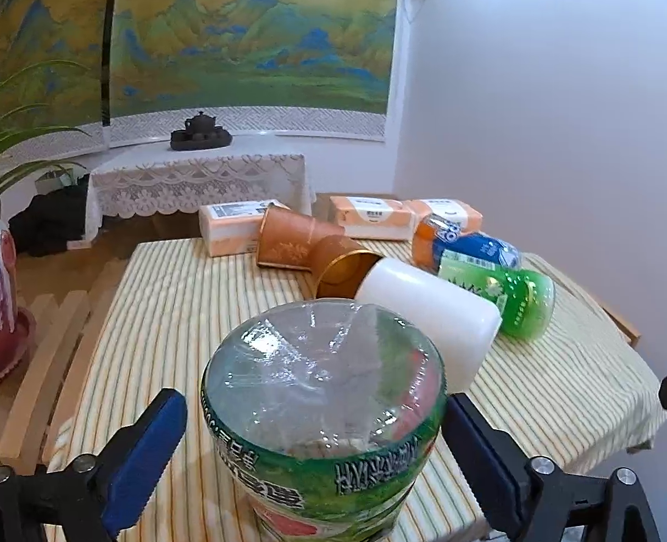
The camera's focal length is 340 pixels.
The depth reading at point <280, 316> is 0.13 m.
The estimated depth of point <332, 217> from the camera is 0.49 m.
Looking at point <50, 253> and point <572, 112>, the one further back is point <50, 253>.
